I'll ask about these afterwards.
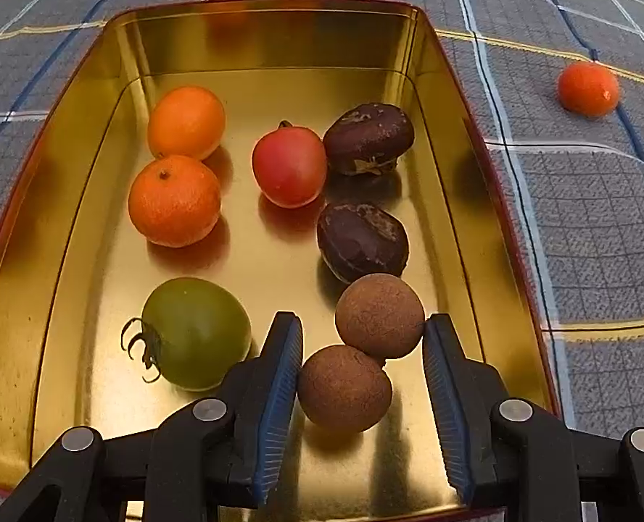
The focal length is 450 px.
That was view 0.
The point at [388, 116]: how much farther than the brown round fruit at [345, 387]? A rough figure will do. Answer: 8 centimeters.
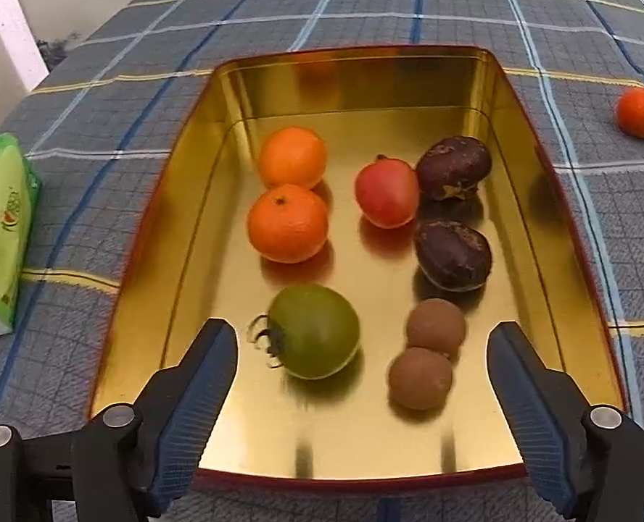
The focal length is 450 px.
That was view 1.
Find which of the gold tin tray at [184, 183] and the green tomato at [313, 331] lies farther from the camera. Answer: The gold tin tray.
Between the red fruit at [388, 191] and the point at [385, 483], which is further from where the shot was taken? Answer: The red fruit at [388, 191].
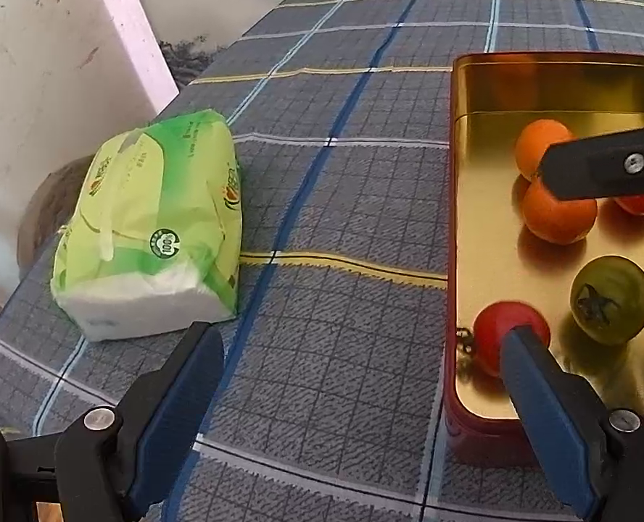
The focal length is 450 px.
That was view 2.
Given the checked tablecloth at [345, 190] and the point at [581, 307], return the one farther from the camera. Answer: The checked tablecloth at [345, 190].
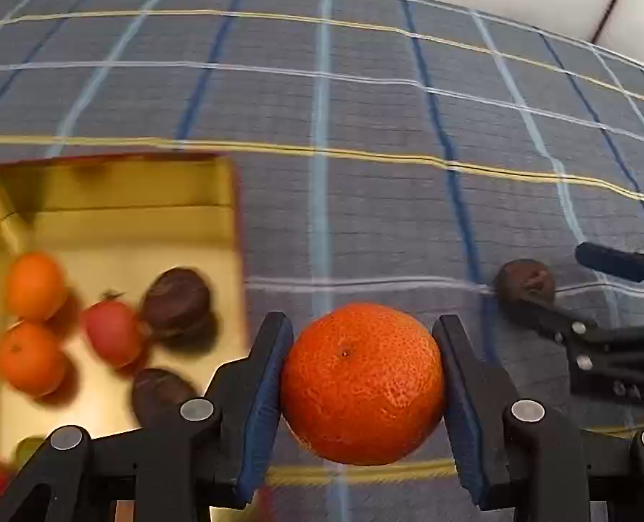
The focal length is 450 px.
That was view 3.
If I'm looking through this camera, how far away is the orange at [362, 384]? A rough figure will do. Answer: 9 centimeters.
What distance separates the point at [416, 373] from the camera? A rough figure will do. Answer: 9 centimeters.
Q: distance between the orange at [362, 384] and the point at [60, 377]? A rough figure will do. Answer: 19 centimeters.
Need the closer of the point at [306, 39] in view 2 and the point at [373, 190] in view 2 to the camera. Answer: The point at [373, 190] in view 2.
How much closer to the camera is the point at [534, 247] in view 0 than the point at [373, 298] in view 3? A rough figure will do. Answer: 7 centimeters.
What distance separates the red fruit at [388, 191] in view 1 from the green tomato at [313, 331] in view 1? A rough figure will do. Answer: 8 centimeters.
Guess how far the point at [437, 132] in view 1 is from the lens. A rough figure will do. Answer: 27 centimeters.
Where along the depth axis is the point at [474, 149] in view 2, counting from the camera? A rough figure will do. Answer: 27 centimeters.
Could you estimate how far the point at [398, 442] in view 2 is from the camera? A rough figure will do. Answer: 17 centimeters.
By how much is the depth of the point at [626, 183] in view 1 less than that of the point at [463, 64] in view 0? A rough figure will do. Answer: 4 centimeters.
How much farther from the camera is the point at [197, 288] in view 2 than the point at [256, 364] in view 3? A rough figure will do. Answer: 12 centimeters.
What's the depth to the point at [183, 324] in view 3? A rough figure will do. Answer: 22 centimeters.
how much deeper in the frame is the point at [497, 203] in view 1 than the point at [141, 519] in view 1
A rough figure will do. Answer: 17 centimeters.
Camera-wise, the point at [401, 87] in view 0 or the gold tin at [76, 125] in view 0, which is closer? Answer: The gold tin at [76, 125] in view 0.
